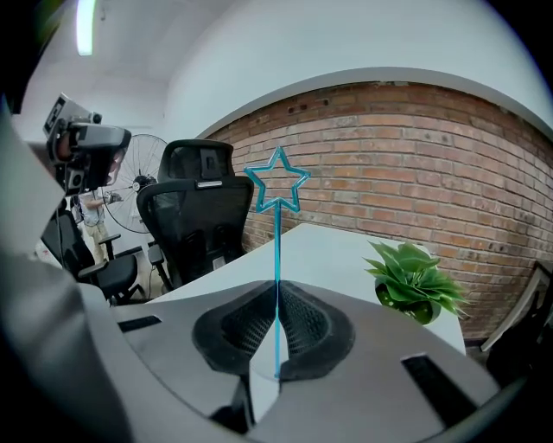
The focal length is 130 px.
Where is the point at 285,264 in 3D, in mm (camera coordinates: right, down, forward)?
(25, 136, 387)

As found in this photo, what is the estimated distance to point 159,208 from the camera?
1.232ft

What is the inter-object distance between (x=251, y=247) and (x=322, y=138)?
93.0 centimetres

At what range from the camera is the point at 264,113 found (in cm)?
68.9

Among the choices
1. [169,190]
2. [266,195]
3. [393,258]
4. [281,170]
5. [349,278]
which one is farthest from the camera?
[266,195]

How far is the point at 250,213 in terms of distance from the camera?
97.5 cm

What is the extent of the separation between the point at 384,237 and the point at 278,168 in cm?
66.4

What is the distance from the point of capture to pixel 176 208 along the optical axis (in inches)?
16.67

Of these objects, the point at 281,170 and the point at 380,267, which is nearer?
the point at 380,267

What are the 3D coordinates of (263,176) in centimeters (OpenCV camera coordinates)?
(-9.2, -28.0, 81.8)

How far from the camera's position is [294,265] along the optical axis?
38.1 centimetres

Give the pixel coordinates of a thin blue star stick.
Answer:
[278, 234]

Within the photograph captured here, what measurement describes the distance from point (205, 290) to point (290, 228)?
0.590m

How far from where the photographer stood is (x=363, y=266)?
34.4 cm

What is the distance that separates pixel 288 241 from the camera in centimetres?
52.4

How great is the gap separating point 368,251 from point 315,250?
0.200 metres

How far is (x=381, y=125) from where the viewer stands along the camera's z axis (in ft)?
1.286

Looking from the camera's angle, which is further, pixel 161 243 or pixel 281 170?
pixel 281 170
